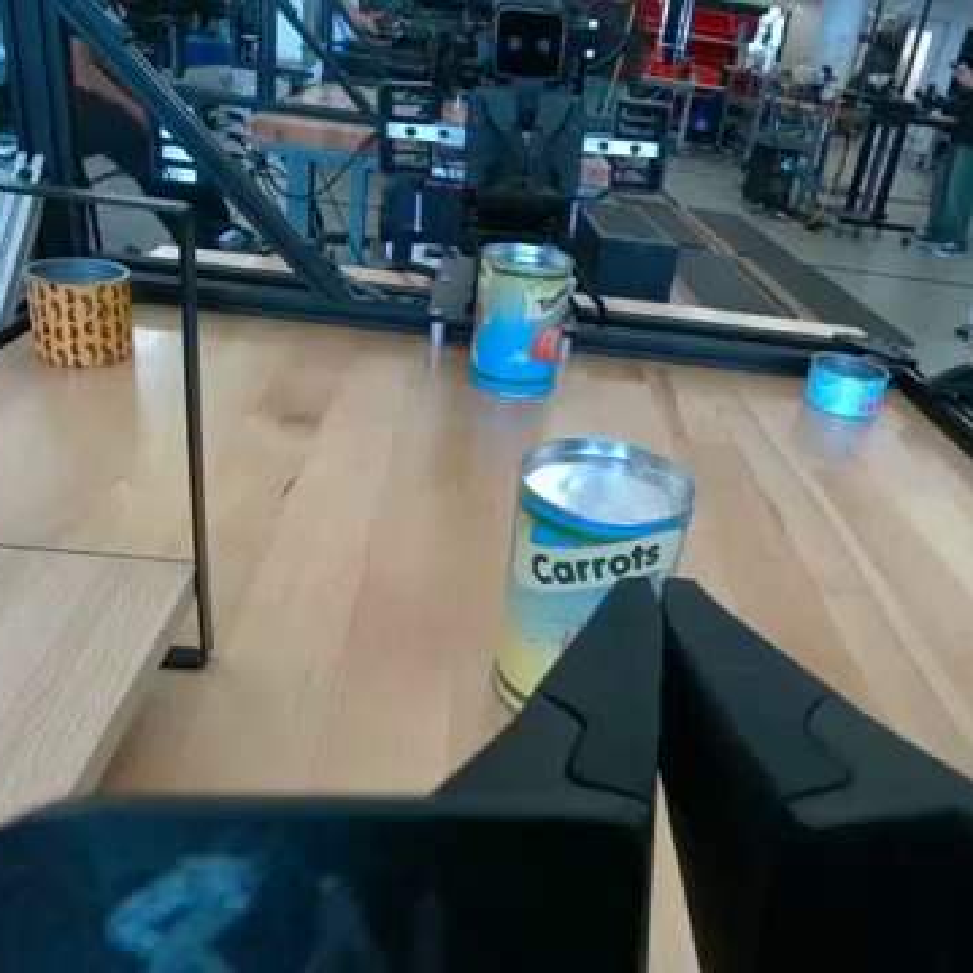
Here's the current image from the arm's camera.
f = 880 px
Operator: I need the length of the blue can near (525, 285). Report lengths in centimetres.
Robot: approximately 11.1 cm
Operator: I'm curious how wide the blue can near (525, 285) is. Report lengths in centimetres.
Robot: approximately 6.3 cm
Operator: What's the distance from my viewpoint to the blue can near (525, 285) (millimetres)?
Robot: approximately 617 mm
